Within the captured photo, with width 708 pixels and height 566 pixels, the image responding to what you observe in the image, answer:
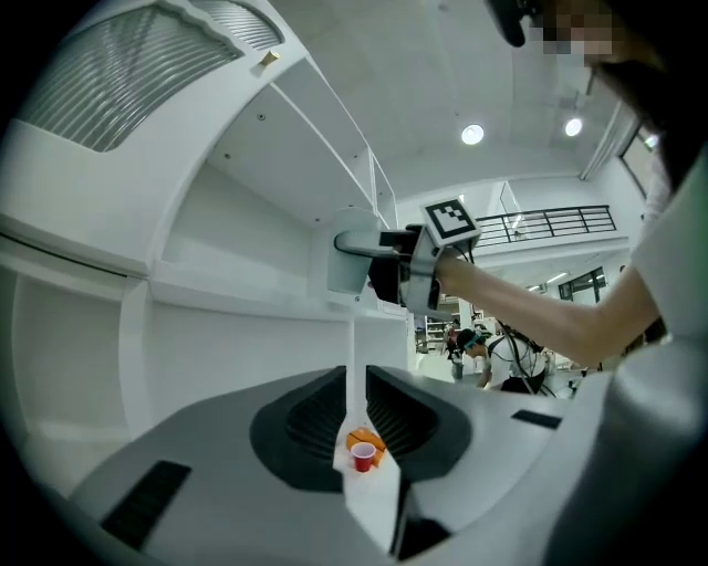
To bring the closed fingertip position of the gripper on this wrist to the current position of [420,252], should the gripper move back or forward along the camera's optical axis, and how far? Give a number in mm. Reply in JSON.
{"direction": "forward", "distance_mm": 79}

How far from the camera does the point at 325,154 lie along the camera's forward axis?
294mm

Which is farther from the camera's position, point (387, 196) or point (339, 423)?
point (387, 196)

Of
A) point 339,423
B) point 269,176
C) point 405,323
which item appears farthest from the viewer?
point 405,323

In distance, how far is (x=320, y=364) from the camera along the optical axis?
1.736 ft

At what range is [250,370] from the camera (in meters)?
0.32

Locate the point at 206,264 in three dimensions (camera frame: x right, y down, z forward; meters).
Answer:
(-0.296, -0.038, 0.268)

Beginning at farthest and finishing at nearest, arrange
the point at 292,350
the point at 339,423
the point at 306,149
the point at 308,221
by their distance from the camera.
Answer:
the point at 308,221 > the point at 292,350 > the point at 306,149 > the point at 339,423

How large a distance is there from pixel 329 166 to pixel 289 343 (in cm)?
46.1

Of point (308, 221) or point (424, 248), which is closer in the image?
point (424, 248)

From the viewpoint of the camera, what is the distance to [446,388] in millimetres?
66

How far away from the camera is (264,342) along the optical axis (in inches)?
14.64

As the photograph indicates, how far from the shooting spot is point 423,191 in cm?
421.1

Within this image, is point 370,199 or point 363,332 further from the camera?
point 363,332

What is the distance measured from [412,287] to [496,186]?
6.26 m

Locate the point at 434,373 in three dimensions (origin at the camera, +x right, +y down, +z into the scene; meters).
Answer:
(0.731, 0.825, 1.345)

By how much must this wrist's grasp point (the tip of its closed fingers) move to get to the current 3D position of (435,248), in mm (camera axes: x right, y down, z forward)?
(88, -96, 76)

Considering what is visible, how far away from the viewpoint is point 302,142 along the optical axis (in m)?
0.26

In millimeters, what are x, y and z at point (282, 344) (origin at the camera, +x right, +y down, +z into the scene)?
(-194, 164, 416)

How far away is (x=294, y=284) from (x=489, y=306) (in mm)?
461

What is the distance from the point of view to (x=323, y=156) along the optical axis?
0.980 ft

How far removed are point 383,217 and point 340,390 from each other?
2.591 ft

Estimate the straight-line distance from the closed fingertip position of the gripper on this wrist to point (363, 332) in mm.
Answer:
623

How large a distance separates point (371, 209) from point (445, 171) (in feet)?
16.46

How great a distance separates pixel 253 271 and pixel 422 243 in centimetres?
36.7

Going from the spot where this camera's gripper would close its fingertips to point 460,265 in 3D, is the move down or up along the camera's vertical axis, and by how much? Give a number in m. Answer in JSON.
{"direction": "up", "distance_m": 0.077}

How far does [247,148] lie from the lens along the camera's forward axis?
9.85 inches
